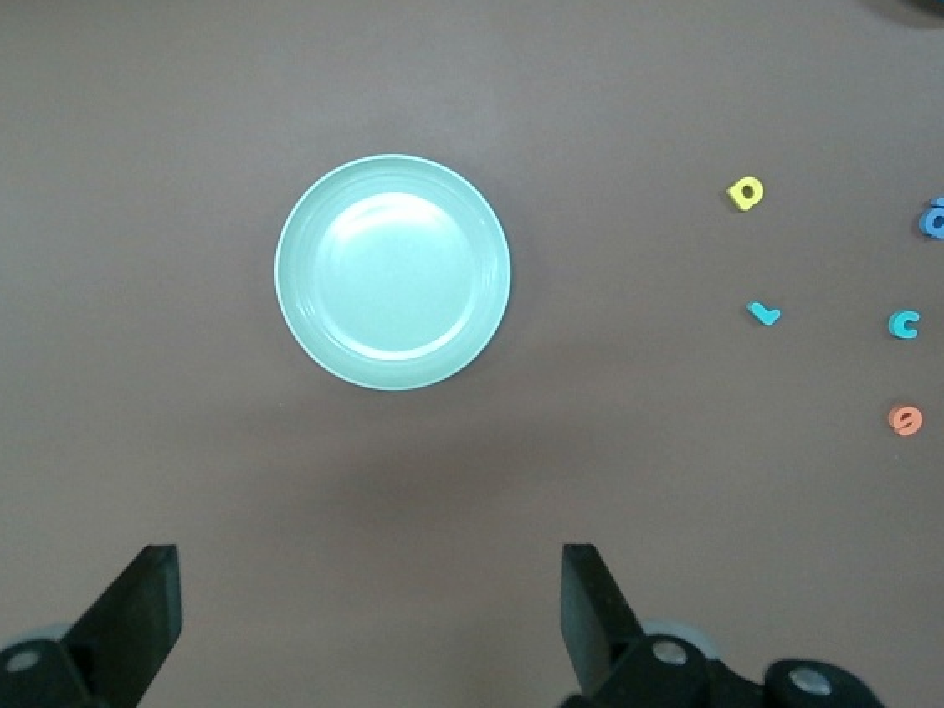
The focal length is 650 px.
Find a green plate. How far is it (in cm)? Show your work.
Pixel: (392, 260)
Opposite edges: (392, 154), (392, 389)
Apparent size = 389 - 154 = 235 px
Physical size ≈ 19.7 cm
Distance from the camera = focal length × physical size / apparent size = 650 × 19.7 / 235 = 54.5 cm
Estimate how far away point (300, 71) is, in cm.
55.1
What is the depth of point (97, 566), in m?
0.600
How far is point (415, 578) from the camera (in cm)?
59.8
